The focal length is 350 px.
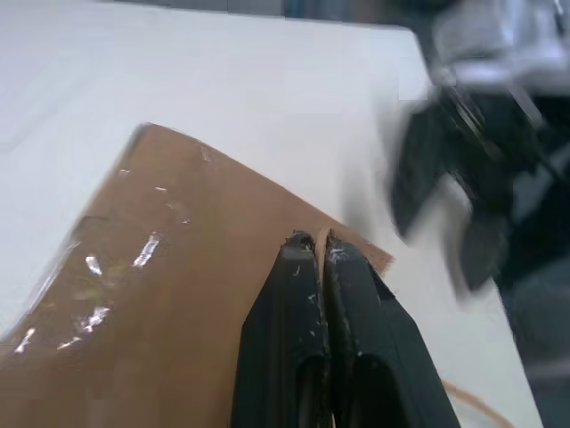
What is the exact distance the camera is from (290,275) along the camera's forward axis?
0.243 ft

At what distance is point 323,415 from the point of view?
59 mm

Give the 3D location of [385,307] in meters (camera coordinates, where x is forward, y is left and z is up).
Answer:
(0.068, -0.019, -0.018)

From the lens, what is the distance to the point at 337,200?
26.2cm

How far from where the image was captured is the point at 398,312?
68 millimetres

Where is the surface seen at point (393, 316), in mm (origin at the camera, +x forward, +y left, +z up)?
(67, -20, -19)

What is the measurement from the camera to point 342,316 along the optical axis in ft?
0.208

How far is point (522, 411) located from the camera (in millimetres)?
173

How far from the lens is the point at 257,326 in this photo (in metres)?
0.065

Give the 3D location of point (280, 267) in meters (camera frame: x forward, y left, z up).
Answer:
(0.078, 0.001, -0.012)

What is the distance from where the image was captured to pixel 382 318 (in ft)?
0.210

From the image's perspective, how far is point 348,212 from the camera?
0.828 ft
